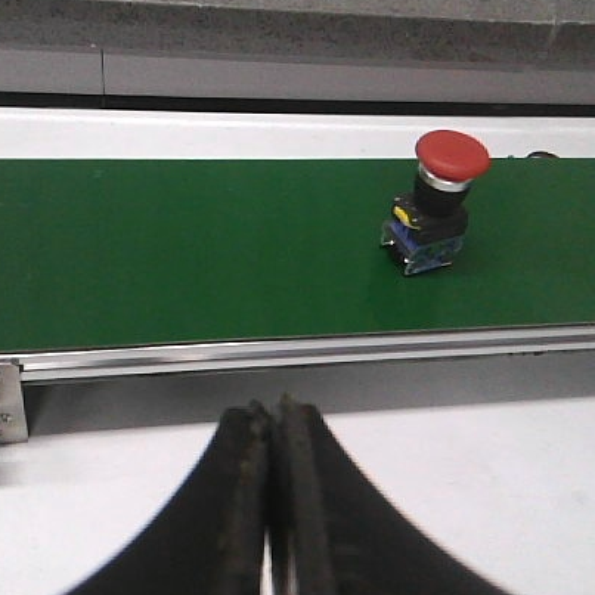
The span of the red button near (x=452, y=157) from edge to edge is 3.6 centimetres.
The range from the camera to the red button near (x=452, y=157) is 36.4 centimetres.
